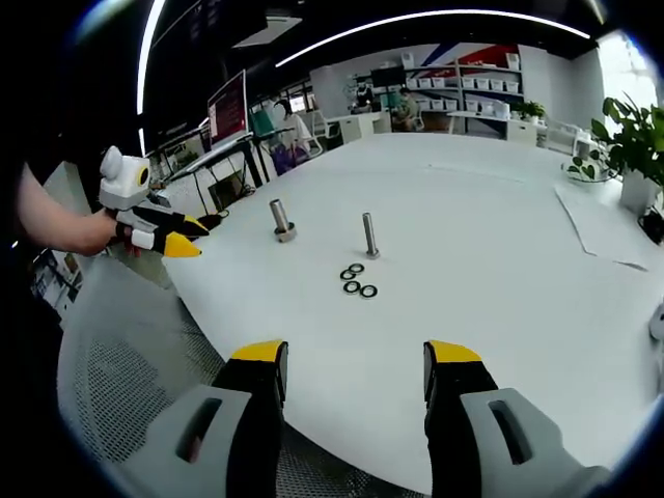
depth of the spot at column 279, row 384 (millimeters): 79
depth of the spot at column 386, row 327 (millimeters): 194
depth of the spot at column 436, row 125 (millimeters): 4333
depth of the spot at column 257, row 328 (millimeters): 219
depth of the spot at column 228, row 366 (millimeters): 75
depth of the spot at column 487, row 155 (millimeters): 569
